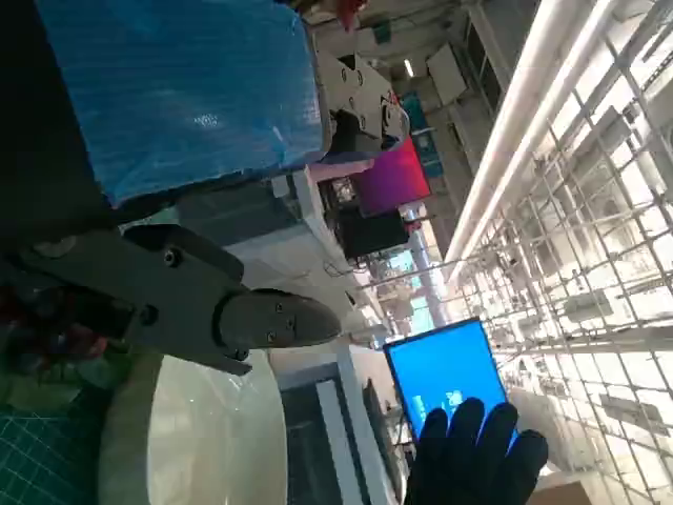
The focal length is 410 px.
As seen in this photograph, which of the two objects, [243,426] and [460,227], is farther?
[460,227]

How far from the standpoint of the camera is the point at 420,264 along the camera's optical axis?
5221 mm

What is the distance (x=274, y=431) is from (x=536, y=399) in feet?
20.152

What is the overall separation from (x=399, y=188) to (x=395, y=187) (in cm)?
1.8

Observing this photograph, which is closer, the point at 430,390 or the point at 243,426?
the point at 243,426

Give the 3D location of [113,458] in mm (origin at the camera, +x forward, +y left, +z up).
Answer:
(232, 126, -116)

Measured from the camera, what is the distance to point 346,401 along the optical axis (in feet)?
4.221

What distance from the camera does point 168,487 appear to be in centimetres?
31.0

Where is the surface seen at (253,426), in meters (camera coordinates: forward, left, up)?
(0.445, 0.088, -0.186)

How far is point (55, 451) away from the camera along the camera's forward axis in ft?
0.745

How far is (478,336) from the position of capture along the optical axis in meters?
1.339

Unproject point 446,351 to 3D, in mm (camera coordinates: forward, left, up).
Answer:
(1357, -366, -319)

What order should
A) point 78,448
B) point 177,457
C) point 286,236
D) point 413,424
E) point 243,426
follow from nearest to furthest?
point 78,448 → point 177,457 → point 243,426 → point 413,424 → point 286,236

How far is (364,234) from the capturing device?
7.418 ft

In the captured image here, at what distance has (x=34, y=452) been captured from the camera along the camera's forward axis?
0.703ft

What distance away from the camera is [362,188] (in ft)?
7.208

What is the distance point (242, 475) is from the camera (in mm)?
415

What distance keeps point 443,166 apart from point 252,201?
391.3cm

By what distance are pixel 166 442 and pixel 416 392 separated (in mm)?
1162

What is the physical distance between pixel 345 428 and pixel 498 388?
506mm

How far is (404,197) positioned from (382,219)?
170 mm

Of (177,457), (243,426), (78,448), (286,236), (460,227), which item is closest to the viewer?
(78,448)

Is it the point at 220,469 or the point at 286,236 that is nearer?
the point at 220,469
